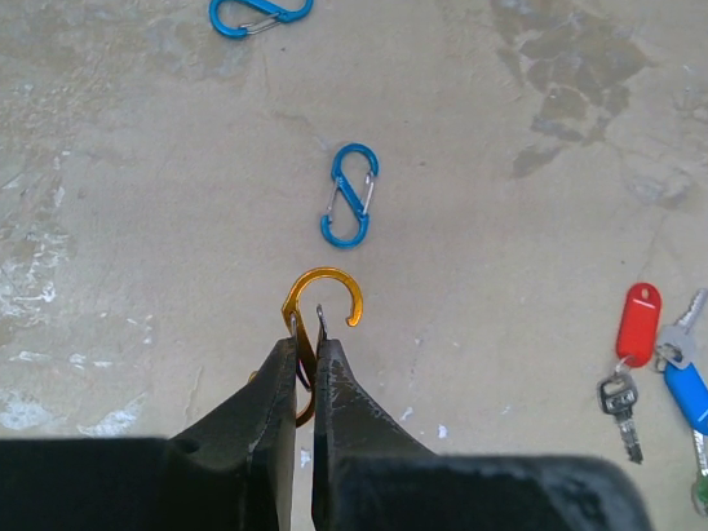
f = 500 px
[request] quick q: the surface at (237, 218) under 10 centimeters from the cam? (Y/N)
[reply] N
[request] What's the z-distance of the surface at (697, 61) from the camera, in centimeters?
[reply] 31.1 centimeters
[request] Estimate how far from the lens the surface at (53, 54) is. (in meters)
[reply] 0.215 meters
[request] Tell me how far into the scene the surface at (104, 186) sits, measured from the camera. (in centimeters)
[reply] 21.9 centimeters
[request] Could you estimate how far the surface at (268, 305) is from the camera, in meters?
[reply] 0.236 meters
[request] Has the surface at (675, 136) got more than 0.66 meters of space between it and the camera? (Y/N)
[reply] N
